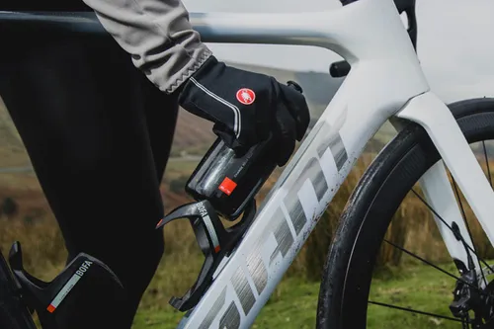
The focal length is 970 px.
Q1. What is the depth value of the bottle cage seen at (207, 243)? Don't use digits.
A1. one hundred fifteen centimetres

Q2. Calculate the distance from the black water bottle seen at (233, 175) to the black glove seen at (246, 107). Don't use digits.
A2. nine centimetres

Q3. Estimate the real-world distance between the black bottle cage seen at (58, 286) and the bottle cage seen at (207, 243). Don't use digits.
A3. eighteen centimetres

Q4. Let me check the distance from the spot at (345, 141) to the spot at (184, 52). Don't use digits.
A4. twenty-five centimetres

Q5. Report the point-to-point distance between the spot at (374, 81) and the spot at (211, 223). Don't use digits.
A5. twenty-eight centimetres

